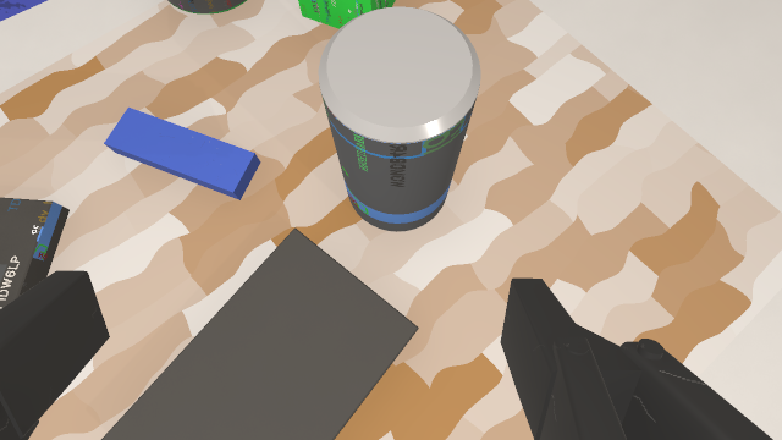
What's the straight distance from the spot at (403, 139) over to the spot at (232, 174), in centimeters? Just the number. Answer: 15.4
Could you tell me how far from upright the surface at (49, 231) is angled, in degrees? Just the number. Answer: 1
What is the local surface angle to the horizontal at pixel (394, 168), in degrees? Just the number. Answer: 90
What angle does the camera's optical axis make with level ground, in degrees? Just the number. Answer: 71
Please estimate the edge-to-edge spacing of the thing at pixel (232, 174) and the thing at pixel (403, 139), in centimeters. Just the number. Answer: 6.1
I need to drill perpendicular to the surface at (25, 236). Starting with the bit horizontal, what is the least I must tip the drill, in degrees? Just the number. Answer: 90
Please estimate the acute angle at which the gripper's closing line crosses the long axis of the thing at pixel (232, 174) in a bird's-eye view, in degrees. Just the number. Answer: 21
